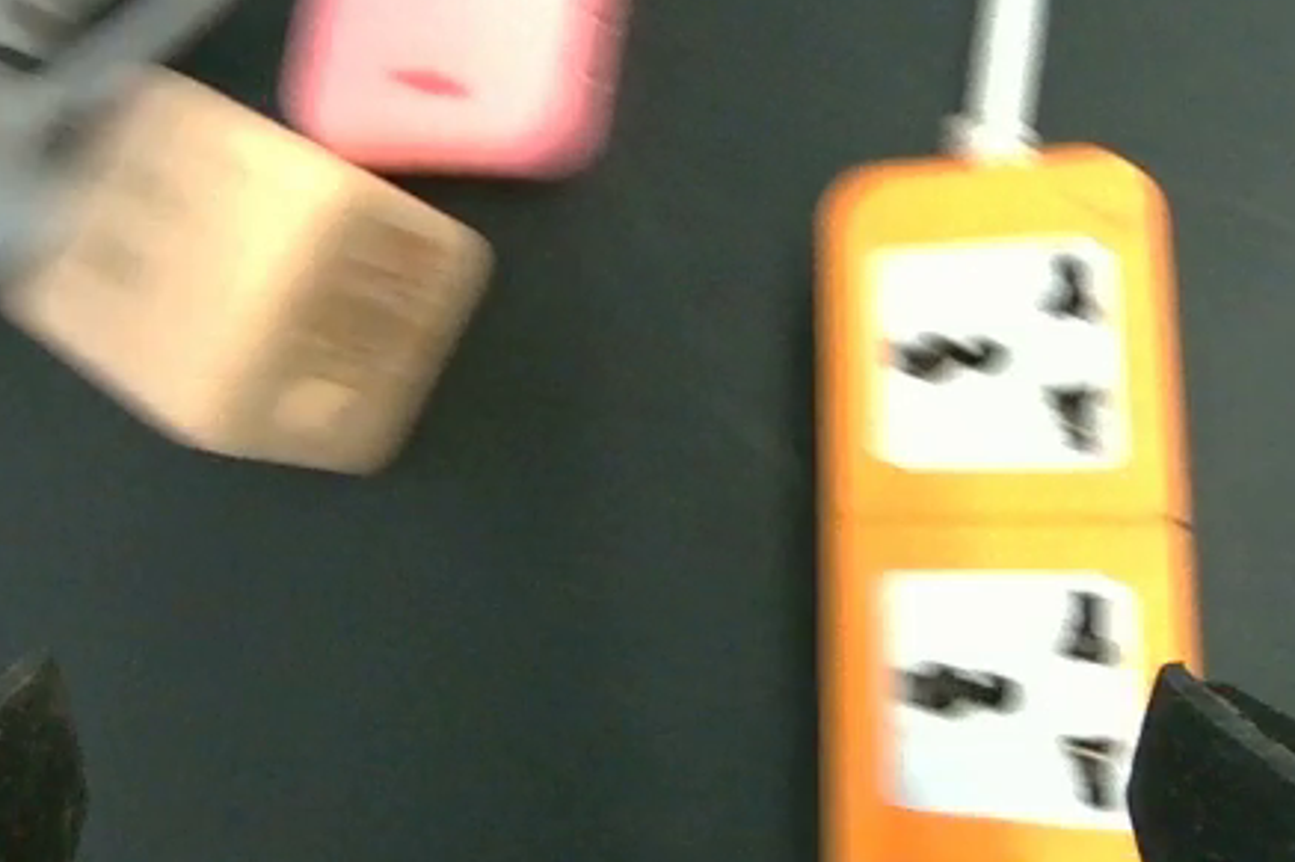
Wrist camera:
Q: Sweeping a sheet leftward across the whole view, which ends up covered last: the orange plastic power strip or the tan cube near column 259, row 294?
A) the tan cube
B) the orange plastic power strip
A: A)
Q: Does a band rising from the image's bottom edge touch the orange plastic power strip before it touches the tan cube near column 259, row 294?
A) yes
B) no
A: A)
Q: To narrow the gap between the orange plastic power strip and the tan cube near column 259, row 294 by nudging only the tan cube near column 259, row 294, which side of the tan cube near column 259, row 294 do you touch, left or right, in the camera's view?
A) left
B) right
A: A)
